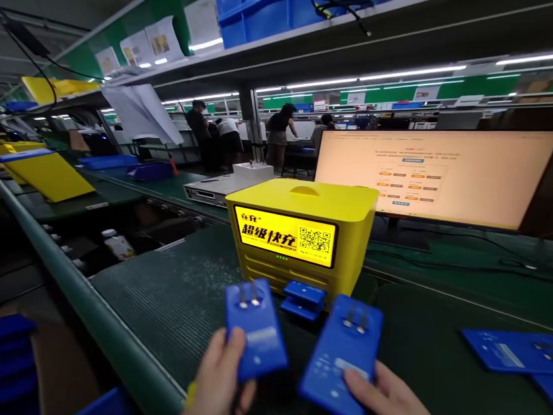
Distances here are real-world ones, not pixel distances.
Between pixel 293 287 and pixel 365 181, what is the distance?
0.44 m

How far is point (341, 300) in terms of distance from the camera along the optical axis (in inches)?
12.00

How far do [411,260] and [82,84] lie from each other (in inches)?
85.63

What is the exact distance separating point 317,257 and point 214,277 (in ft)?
1.05

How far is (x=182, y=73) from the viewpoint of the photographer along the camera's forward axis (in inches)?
31.21

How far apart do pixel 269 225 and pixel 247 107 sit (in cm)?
89.9

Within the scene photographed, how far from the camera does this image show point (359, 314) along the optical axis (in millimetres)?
285

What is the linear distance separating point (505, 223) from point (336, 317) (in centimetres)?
56.5

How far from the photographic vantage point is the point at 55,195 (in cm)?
118.5

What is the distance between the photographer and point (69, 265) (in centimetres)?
63.1

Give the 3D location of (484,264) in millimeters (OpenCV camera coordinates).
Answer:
(518, 189, 479)

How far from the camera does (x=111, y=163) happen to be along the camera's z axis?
6.945 ft

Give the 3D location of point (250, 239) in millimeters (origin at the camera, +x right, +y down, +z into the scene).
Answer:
(-46, 78, 392)

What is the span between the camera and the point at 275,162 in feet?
12.69

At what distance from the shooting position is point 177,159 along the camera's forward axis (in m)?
4.54

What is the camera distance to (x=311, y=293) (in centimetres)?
35.9

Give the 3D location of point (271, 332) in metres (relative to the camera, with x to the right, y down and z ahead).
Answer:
(-0.006, 0.214, 0.276)

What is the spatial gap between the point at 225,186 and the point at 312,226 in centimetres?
74.7
